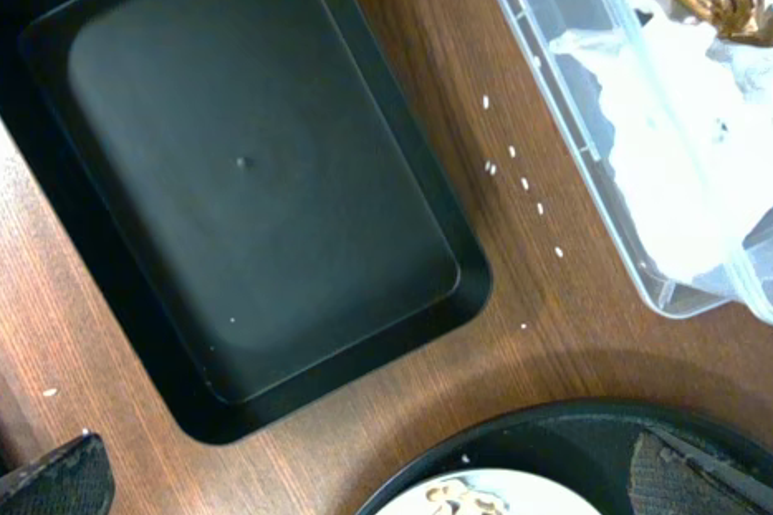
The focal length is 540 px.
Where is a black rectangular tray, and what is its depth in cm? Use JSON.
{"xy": [192, 88], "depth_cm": 30.8}
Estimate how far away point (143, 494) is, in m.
0.330
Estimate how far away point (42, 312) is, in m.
0.318
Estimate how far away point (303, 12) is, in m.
0.306
